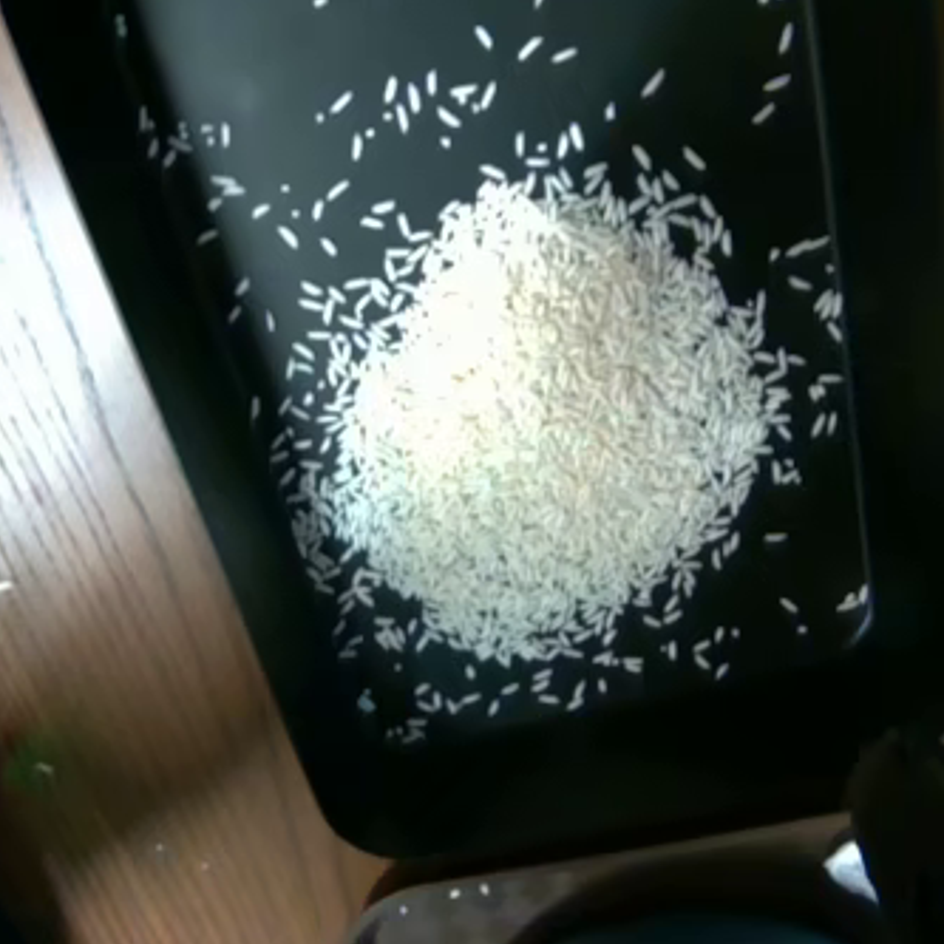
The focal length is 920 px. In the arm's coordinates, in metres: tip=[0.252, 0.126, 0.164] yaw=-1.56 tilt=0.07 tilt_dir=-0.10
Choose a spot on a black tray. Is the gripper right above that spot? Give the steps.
Black tray: at (168, 32)
Where the gripper would land: (404, 346)
Error right in the image ≈ -0.058 m
Error up in the image ≈ 0.080 m
Image right, in the arm's axes = (cos(yaw), sin(yaw)) = (cos(-1.56), sin(-1.56)) = (0.011, -1.000)
Image up, in the arm's axes = (-sin(yaw), cos(yaw)) = (1.000, 0.011)
Move = error right * image right + error up * image up = -0.058 * (0.011, -1.000) + 0.080 * (1.000, 0.011) = (0.079, 0.059) m
Goal = tip + move = (0.252, 0.126) + (0.079, 0.059) = (0.331, 0.185) m
Distance to move = sqrt(0.079^2 + 0.059^2) = 0.099 m
Lined up (within 0.02 m)? 0.099 >= 0.02, so no
